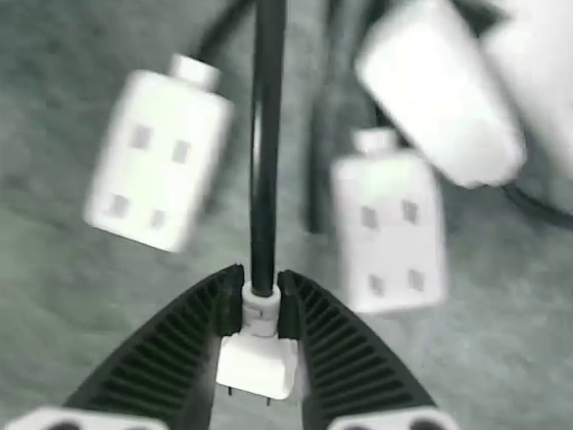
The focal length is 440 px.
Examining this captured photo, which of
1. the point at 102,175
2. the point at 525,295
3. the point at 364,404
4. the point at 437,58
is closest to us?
the point at 364,404

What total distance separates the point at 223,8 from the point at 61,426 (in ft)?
0.39

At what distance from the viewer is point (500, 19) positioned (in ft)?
0.37

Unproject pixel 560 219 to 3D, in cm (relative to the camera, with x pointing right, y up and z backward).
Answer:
(9.0, -0.2, -14.5)

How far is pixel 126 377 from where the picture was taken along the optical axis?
85 mm

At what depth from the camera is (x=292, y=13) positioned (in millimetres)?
135

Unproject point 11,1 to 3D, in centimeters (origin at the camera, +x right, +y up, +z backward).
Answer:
(-8.6, 6.7, -13.7)

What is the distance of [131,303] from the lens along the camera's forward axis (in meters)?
0.16

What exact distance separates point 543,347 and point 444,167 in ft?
0.29

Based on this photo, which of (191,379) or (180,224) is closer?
(191,379)

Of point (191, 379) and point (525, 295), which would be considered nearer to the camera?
point (191, 379)

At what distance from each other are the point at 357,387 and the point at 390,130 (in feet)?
0.26

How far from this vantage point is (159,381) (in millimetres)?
86

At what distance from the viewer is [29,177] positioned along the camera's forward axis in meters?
0.15

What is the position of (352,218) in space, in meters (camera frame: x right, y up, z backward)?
(0.020, -0.001, -0.132)

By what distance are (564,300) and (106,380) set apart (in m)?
0.15

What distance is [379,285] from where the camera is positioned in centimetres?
13.5

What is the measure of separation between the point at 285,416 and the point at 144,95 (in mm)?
128

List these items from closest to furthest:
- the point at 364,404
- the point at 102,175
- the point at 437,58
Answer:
1. the point at 364,404
2. the point at 437,58
3. the point at 102,175

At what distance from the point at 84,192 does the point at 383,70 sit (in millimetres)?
106

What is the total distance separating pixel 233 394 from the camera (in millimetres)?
171

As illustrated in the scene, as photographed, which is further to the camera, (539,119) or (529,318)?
(529,318)

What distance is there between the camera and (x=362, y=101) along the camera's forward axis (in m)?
0.14
